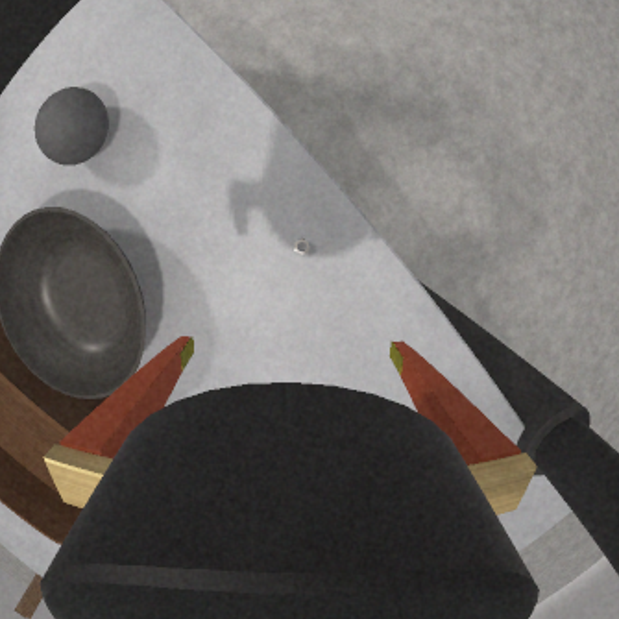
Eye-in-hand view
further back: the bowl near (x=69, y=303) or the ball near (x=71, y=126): The bowl
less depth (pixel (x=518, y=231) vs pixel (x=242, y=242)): Pixel (x=242, y=242)
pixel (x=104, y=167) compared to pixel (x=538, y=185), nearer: Pixel (x=104, y=167)
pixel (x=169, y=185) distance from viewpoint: 22.7 cm
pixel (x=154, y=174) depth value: 22.4 cm
